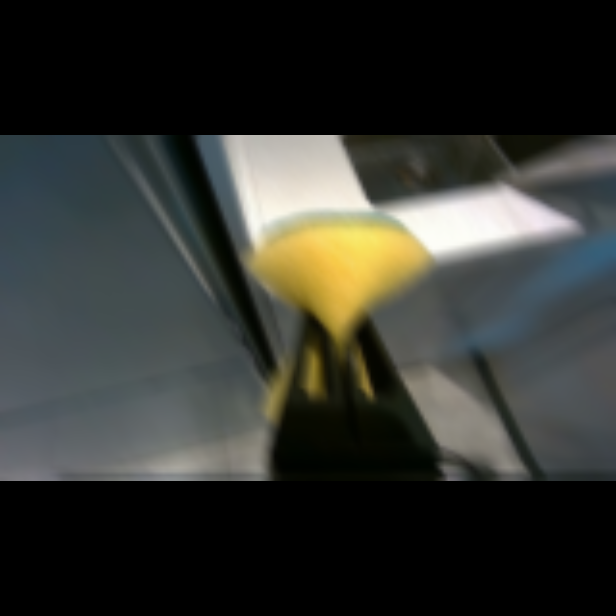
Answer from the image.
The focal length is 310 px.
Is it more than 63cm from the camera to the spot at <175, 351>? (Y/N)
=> N
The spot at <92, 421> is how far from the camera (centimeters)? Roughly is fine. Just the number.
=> 46
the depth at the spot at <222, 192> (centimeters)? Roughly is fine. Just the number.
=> 24
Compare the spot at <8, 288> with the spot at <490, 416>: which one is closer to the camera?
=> spot at <8, 288>
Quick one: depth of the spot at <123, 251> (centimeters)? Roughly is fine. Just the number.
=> 18
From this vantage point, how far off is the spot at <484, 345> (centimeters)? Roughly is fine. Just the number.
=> 102
